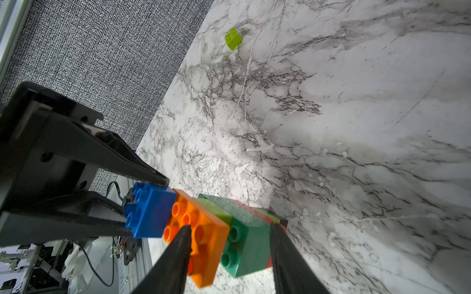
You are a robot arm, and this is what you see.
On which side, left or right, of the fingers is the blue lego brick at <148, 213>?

Left!

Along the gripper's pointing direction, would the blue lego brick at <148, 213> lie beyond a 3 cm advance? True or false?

False

